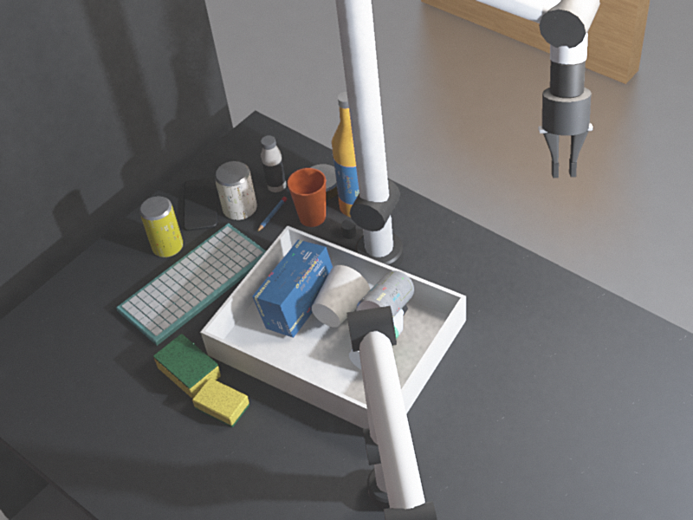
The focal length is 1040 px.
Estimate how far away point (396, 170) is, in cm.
330.6
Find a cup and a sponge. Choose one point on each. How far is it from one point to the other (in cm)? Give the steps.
Cup: pixel (308, 195), depth ≈ 211.4 cm
Sponge: pixel (221, 402), depth ≈ 189.5 cm
Difference in the image plane ≈ 41.8 cm
Depth difference = 211.4 - 189.5 = 21.9 cm
Total distance = sqrt(difference in the image plane^2 + depth difference^2) = sqrt(41.8^2 + 21.9^2) = 47.2 cm
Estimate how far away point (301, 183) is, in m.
2.183
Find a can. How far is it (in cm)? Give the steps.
Location: (389, 293)
Edges: (374, 286), (400, 309)
Size in pixels = sqrt((400 - 374)^2 + (309 - 286)^2) = 35 px
True size ≈ 6.3 cm
Distance from the camera = focal length * true size / size in pixels = 1040 * 6.3 / 35 = 187.2 cm
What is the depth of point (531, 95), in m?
3.483
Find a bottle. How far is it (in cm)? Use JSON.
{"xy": [272, 165], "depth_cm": 221.6}
